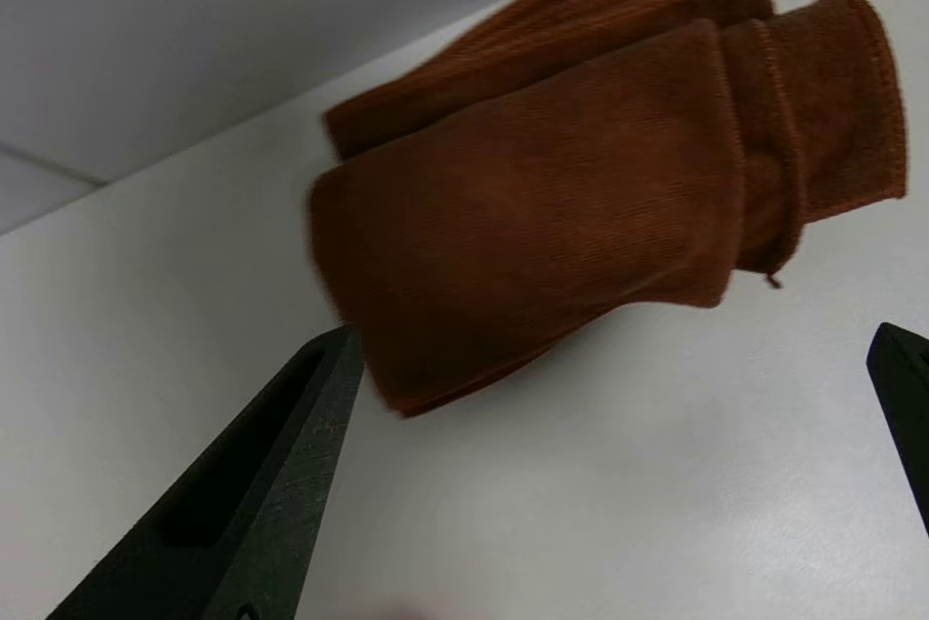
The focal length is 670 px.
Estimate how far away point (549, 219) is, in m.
0.176
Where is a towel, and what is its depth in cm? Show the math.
Pixel: (561, 204)
Opposite edges: (315, 262), (892, 55)
Span in the image = sqrt((892 - 315)^2 + (262 - 55)^2) = 613 px
Actual span ≈ 15.9 cm
Depth = focal length * actual span / span in the image = 670 * 15.9 / 613 = 17.4 cm
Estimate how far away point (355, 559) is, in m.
0.249
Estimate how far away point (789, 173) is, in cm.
17.2
